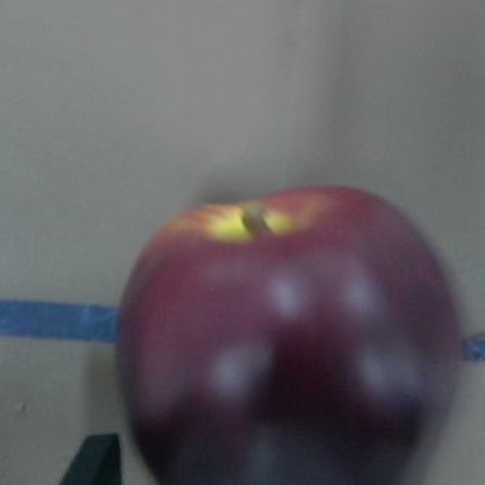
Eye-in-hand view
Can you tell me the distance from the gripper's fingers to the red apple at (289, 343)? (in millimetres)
30 millimetres, roughly.
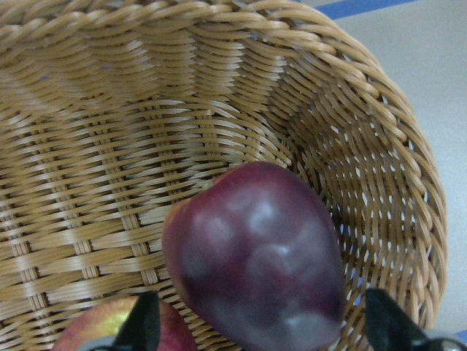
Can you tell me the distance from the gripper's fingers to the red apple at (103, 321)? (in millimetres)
83 millimetres, roughly.
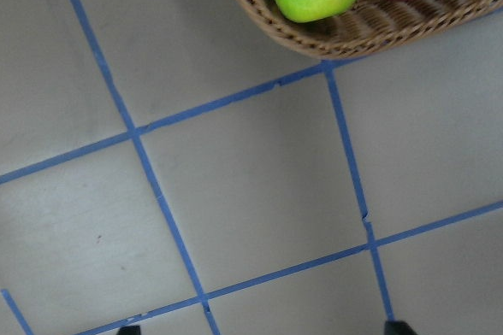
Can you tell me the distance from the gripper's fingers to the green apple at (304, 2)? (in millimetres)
300 millimetres, roughly.
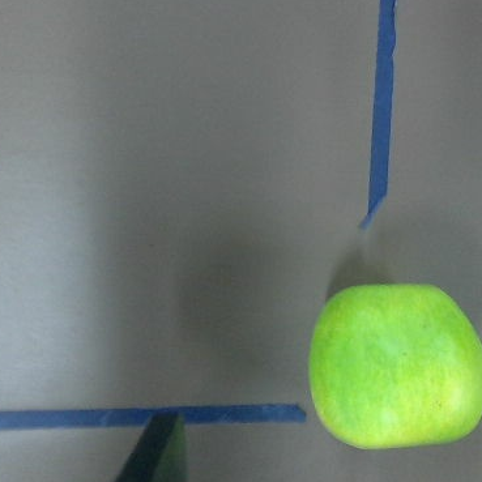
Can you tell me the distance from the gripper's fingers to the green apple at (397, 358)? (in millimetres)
100 millimetres, roughly.
